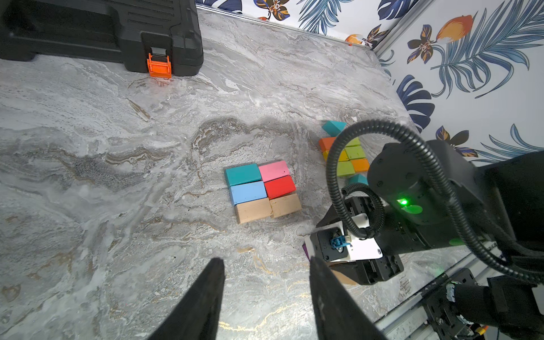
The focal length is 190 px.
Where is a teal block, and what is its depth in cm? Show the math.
Position in the image: (244, 174)
Endpoints: (226, 178), (259, 171)
Size in the image = √((259 − 226)² + (178 − 171)²) = 34 px
Real size ≈ 6.1 cm
Depth = focal length × real size / size in the image = 190 × 6.1 / 34 = 34.1 cm
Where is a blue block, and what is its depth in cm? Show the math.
Position in the image: (250, 191)
Endpoints: (231, 196), (264, 188)
Size in the image = √((264 − 231)² + (196 − 188)²) = 34 px
Real size ≈ 6.0 cm
Depth = focal length × real size / size in the image = 190 × 6.0 / 34 = 33.5 cm
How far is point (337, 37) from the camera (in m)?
0.707
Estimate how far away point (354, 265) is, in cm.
22.0
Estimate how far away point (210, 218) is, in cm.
29.9
